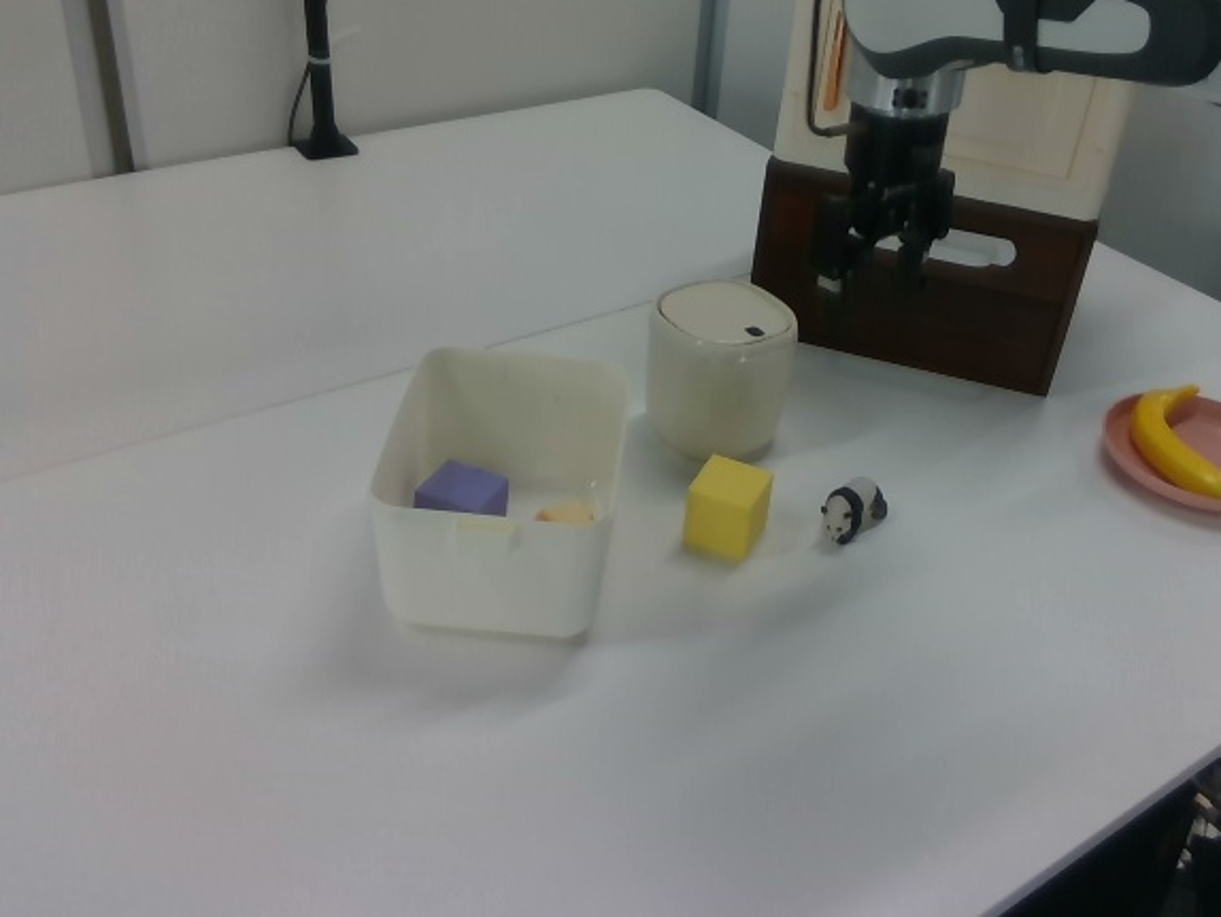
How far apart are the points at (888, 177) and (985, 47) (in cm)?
21.8
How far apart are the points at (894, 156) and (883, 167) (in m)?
0.01
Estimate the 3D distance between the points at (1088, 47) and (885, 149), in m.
0.26
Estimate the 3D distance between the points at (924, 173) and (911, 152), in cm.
2.2
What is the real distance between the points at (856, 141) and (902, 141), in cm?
3.8
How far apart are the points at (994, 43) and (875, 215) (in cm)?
25.6
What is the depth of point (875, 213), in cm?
99.4
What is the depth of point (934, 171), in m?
0.98
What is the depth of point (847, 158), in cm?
99.0
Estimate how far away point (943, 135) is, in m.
0.97
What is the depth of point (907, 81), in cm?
92.6
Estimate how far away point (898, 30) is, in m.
0.79
